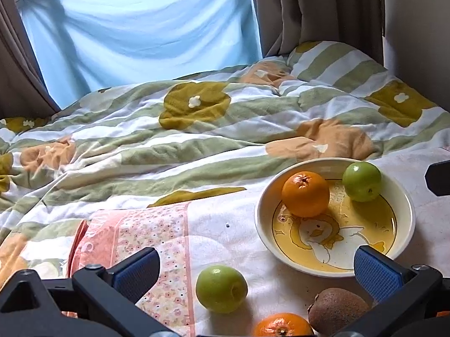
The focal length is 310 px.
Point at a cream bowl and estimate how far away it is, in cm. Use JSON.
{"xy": [404, 219], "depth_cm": 36.0}
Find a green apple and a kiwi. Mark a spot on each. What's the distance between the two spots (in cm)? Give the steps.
Green apple: pixel (362, 181), depth ≈ 39.0 cm
Kiwi: pixel (338, 308), depth ≈ 27.3 cm
Gap across the image ≈ 13.5 cm
Depth gap = 39.0 − 27.3 = 11.7 cm
Distance = √(gap across the image² + depth gap²) = √(13.5² + 11.7²) = 17.9 cm
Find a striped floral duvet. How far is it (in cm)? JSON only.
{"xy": [220, 136], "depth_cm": 91.7}
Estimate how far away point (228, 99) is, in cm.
98.9
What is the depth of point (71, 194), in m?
0.834
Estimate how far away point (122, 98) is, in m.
1.167
